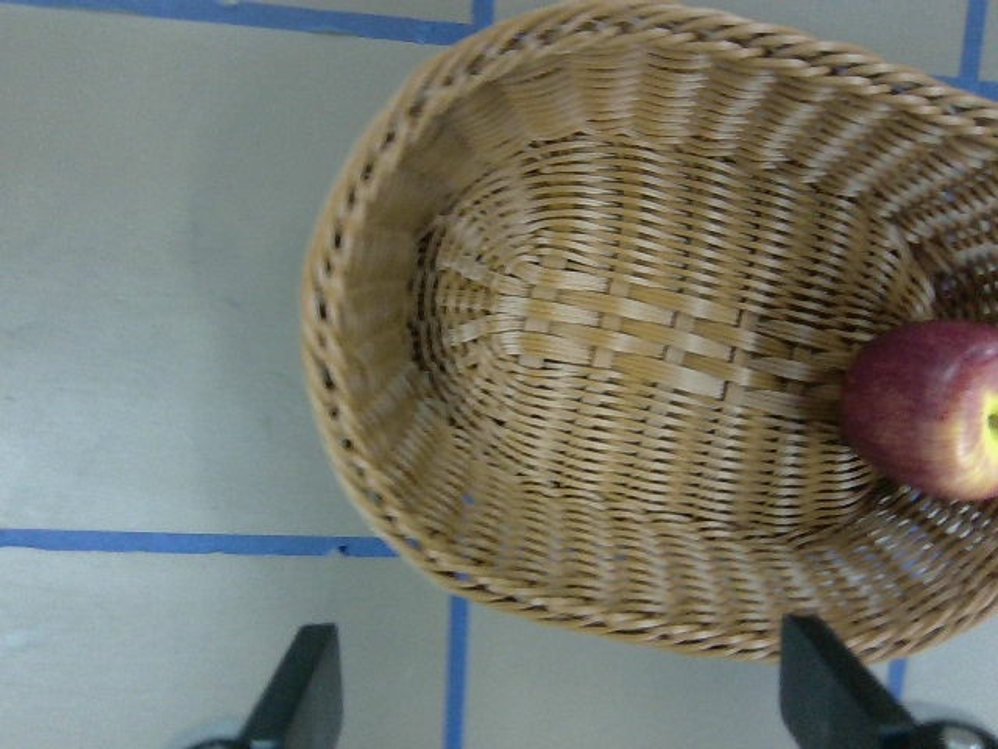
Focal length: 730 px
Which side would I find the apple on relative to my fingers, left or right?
Right
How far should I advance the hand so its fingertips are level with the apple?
15.1 cm
